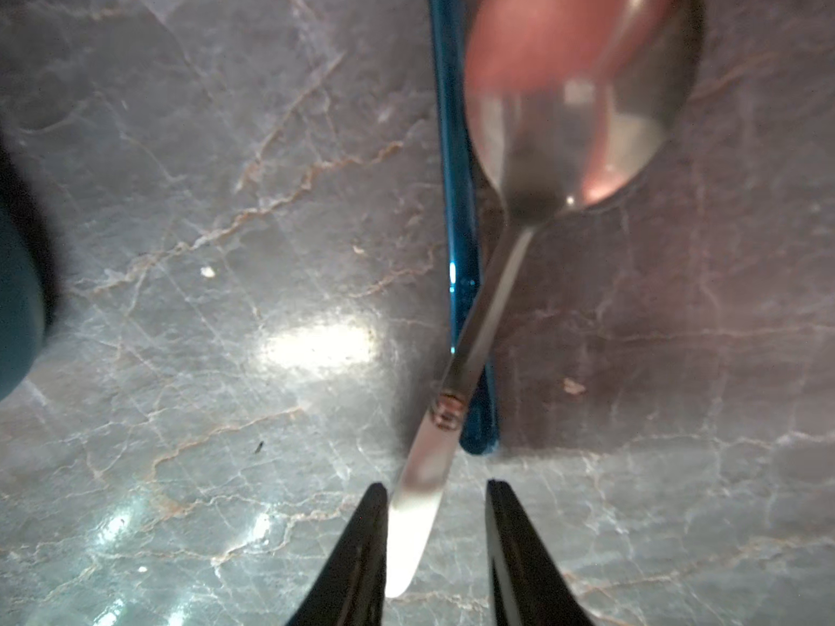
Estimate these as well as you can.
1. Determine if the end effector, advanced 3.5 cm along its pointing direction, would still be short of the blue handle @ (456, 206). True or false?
false
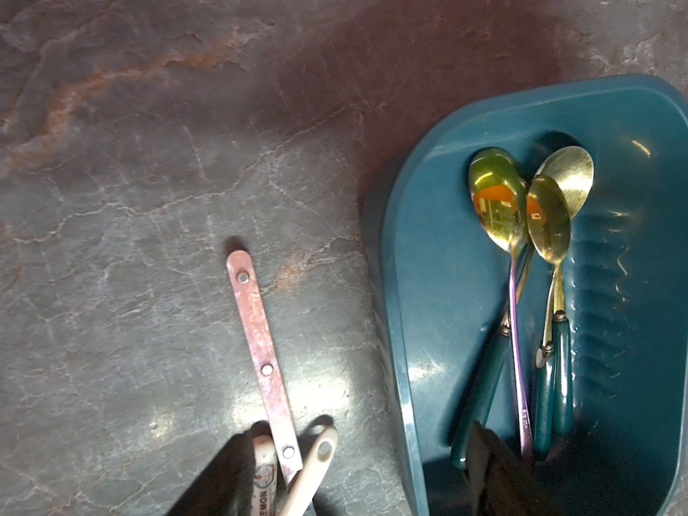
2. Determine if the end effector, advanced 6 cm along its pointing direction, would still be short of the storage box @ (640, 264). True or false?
true
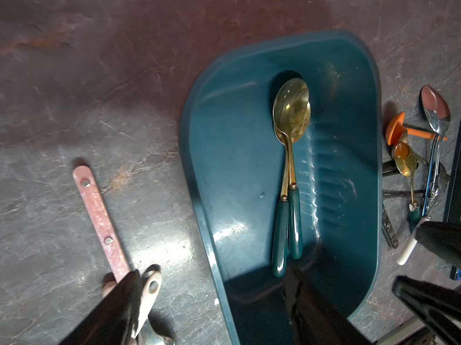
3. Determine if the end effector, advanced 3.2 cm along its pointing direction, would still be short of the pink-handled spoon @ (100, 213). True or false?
true
